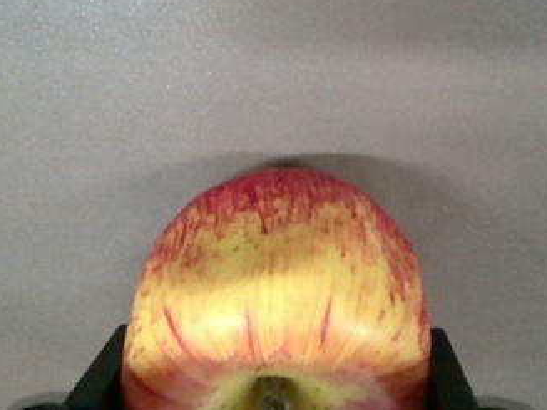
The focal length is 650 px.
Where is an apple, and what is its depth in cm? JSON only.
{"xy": [276, 352], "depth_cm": 11.8}
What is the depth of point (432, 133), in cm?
17.4
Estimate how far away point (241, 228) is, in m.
0.135
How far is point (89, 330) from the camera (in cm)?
19.2
